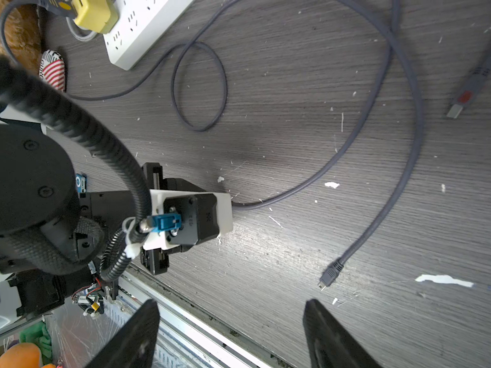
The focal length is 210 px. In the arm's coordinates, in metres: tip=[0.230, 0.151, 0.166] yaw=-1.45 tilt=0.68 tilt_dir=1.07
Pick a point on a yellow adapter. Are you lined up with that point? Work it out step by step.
Yellow adapter: pixel (97, 17)
Where the gripper would land, going straight down: (316, 229)
Offset right in the picture ≈ -0.284 m
Offset up in the picture ≈ 0.255 m
Picture right, in the arm's axes = (cos(yaw), sin(yaw)) = (cos(-1.45), sin(-1.45)) = (0.121, -0.993)
Picture up, in the arm's axes = (-sin(yaw), cos(yaw)) = (0.993, 0.121)
Move = offset right × picture right + offset up × picture up = -0.284 × (0.121, -0.993) + 0.255 × (0.993, 0.121) = (0.219, 0.313) m
Goal = tip + move = (0.230, 0.151) + (0.219, 0.313) = (0.449, 0.464) m
Length of the move = √(0.219² + 0.313²) = 0.382 m
Lined up (within 0.02 m)? 0.382 ≥ 0.02, so no
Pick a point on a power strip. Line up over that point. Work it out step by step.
Power strip: pixel (147, 17)
Where the gripper would land, going straight down: (316, 229)
Offset right in the picture ≈ -0.217 m
Offset up in the picture ≈ 0.250 m
Picture right, in the arm's axes = (cos(yaw), sin(yaw)) = (cos(-1.45), sin(-1.45)) = (0.121, -0.993)
Picture up, in the arm's axes = (-sin(yaw), cos(yaw)) = (0.993, 0.121)
Move = offset right × picture right + offset up × picture up = -0.217 × (0.121, -0.993) + 0.250 × (0.993, 0.121) = (0.222, 0.246) m
Goal = tip + move = (0.230, 0.151) + (0.222, 0.246) = (0.452, 0.397) m
Length of the move = √(0.222² + 0.246²) = 0.331 m
Already lined up (within 0.02 m)? 0.331 ≥ 0.02, so no
